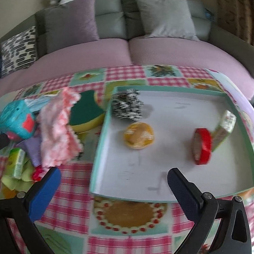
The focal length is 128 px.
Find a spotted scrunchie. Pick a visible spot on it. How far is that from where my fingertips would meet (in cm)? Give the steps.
Where the fingertips would meet: pixel (114, 165), depth ~ 12.9 cm
Spotted scrunchie: pixel (127, 107), depth ~ 23.4 cm
Forward = object depth - fingertip depth = 23.4 - 12.9 = 10.5 cm
Right of the fingertips ~ 2.6 cm
Down from the fingertips ~ -7.8 cm
Straight-line distance = sqrt(forward**2 + right**2 + down**2) = sqrt(10.5**2 + 2.6**2 + (-7.8)**2) = 13.3 cm
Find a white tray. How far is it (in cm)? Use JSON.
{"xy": [173, 117], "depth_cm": 23.7}
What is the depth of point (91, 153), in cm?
22.6
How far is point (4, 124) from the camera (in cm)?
20.0
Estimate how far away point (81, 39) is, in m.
0.68
